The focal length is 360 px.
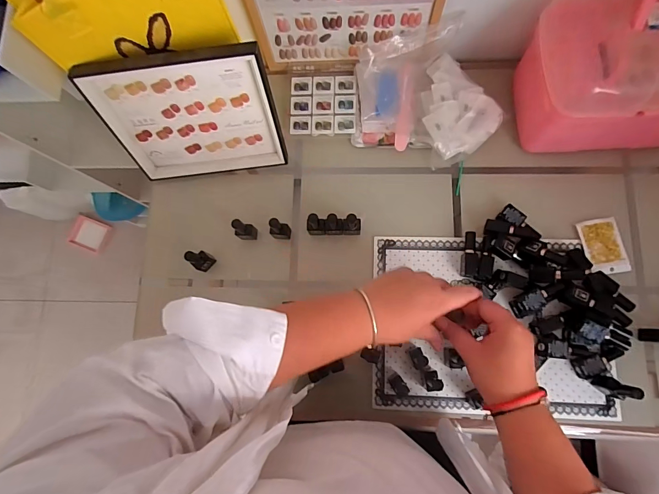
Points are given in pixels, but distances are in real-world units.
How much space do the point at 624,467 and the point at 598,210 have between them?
81.9 centimetres

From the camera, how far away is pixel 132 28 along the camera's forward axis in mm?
525

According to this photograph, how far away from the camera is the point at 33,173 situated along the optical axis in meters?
0.94

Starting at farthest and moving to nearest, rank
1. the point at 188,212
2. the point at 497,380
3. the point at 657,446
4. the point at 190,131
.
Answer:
the point at 657,446 > the point at 188,212 > the point at 190,131 > the point at 497,380

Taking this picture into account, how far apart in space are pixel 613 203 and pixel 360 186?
45.4 cm

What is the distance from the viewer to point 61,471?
0.23m

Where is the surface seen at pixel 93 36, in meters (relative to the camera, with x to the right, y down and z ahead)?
(-0.333, -0.298, 0.511)

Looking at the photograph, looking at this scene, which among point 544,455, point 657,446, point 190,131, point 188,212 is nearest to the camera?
point 544,455

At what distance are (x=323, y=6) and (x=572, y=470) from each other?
2.302 ft

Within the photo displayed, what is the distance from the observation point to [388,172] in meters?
0.68

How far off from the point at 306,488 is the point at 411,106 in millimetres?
635

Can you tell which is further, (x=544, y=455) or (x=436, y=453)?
(x=436, y=453)

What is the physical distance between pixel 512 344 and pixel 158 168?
66.2 cm

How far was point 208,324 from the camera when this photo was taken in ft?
1.09

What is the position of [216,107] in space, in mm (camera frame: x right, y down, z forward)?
(-186, -229, 591)

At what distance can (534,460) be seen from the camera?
0.34 meters

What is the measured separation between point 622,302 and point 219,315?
0.63m

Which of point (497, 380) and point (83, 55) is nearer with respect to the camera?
point (497, 380)

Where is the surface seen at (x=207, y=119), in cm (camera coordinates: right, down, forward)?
(-20.6, -21.5, 60.9)

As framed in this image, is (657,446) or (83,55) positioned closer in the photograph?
(83,55)

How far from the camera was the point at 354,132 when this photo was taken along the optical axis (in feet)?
2.28

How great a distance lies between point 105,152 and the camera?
916 mm

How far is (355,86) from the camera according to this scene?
70.3cm
